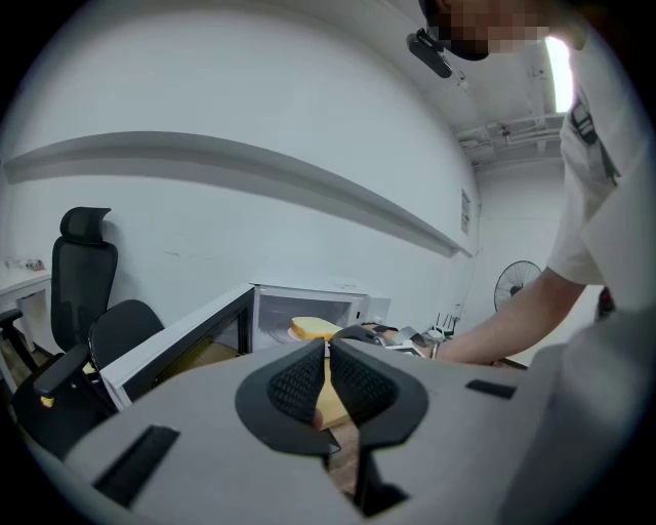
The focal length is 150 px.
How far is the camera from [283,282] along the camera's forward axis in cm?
46.7

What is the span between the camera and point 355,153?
2.417 feet

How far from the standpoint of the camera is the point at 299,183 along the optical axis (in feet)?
2.56

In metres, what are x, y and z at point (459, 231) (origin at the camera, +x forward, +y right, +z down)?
(1.576, 1.646, -0.381)

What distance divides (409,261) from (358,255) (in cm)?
61.8

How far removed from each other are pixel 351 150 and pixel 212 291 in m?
1.01

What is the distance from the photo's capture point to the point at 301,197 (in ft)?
2.61

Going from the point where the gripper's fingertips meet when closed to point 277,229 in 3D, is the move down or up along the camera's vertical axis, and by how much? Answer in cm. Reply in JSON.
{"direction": "up", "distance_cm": 21.9}

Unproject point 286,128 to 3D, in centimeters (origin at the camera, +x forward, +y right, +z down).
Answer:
(55.5, -18.7, -59.8)

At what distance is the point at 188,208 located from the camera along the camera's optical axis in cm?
54.3

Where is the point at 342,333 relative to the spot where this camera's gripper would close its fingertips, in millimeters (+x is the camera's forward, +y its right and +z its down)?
(166, 20, 83)

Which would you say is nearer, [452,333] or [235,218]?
[235,218]

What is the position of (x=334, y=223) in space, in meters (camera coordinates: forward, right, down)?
(0.910, 0.038, -0.232)

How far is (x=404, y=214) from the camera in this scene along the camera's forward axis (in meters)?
1.08

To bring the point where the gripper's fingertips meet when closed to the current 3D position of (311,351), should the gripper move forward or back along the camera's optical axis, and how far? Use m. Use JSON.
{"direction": "back", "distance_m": 0.021}

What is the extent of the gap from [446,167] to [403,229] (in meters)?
1.02

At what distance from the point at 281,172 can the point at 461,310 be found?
314.4 cm

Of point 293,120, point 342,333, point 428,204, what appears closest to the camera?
point 342,333

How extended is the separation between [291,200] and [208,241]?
18.06 inches

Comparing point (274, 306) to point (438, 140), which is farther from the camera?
point (438, 140)

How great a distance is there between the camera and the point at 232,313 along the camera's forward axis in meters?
0.27

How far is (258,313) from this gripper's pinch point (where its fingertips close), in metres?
0.38

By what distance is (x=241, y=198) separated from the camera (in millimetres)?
655

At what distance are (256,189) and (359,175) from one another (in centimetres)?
53.6

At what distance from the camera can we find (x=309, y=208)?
0.82 meters

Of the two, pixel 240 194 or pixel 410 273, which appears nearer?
pixel 240 194

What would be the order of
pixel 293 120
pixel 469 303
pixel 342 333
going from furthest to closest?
1. pixel 469 303
2. pixel 293 120
3. pixel 342 333
